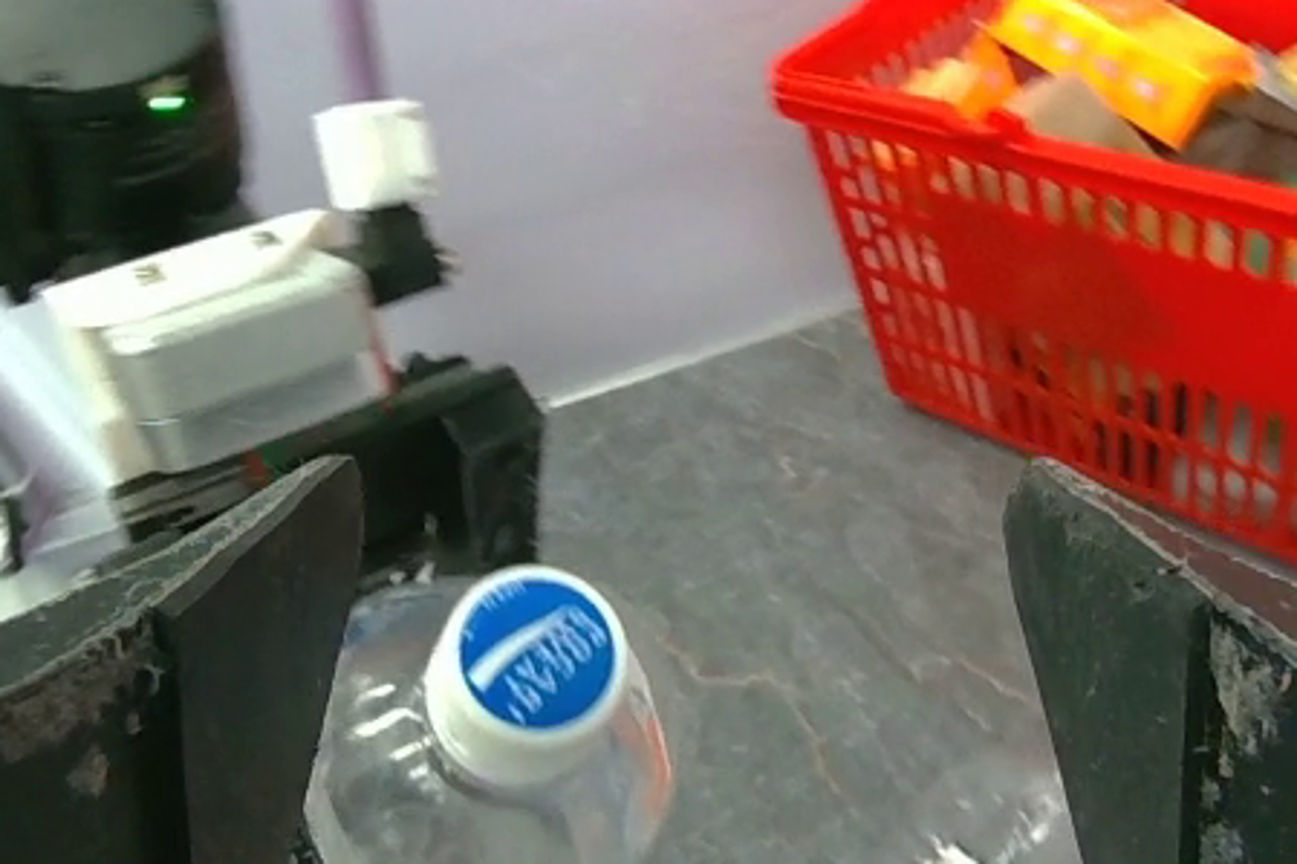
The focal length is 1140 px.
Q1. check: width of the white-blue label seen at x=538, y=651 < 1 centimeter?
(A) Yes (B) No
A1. B

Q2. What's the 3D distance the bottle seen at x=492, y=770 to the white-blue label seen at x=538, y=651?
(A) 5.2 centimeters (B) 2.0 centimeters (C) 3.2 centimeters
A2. B

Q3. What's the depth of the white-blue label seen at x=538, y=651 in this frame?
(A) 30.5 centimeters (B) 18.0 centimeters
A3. B

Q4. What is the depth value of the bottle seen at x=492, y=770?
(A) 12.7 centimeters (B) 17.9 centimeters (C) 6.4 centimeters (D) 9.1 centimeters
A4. B

